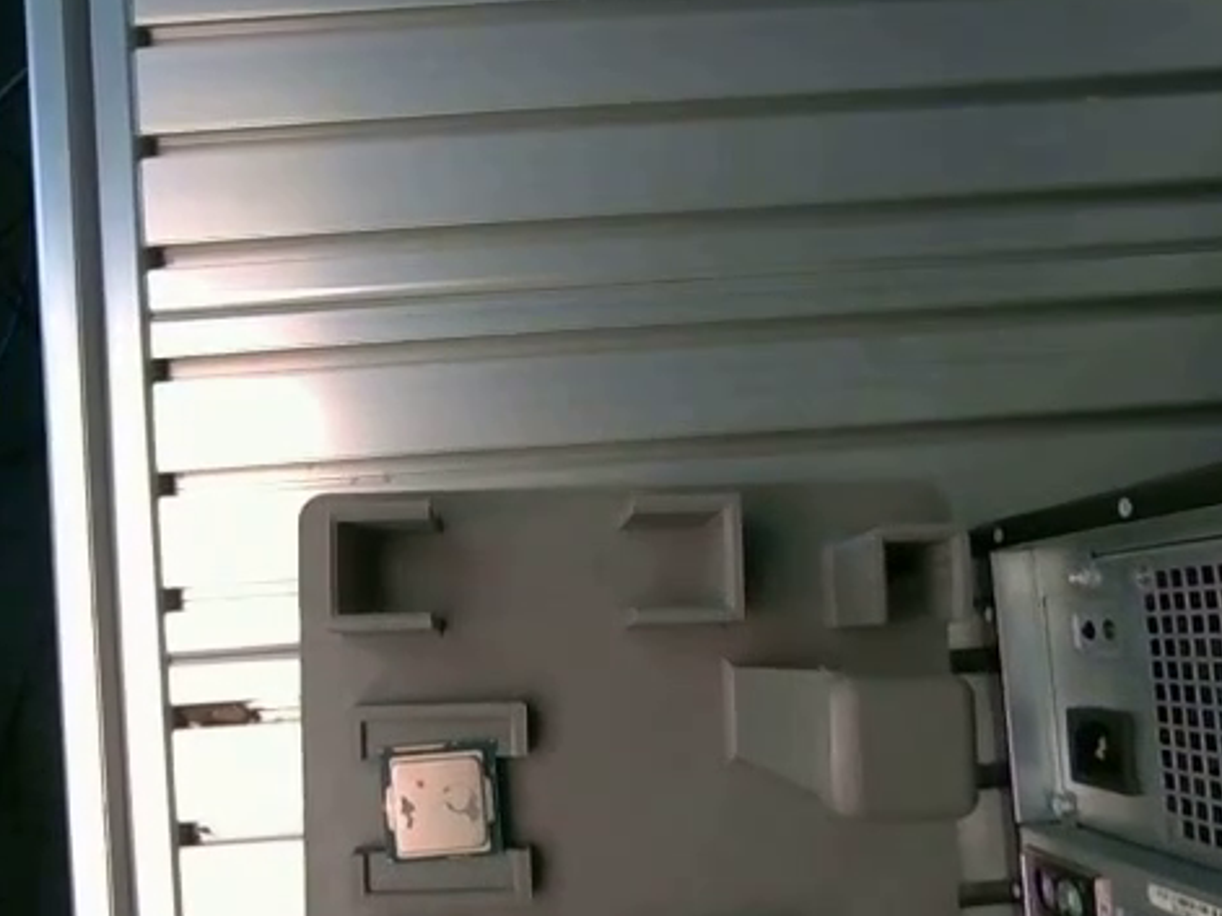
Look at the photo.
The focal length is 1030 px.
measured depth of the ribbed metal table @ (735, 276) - 35.7 centimeters.
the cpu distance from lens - 32.9 centimeters.
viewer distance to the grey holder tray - 34.3 centimeters.
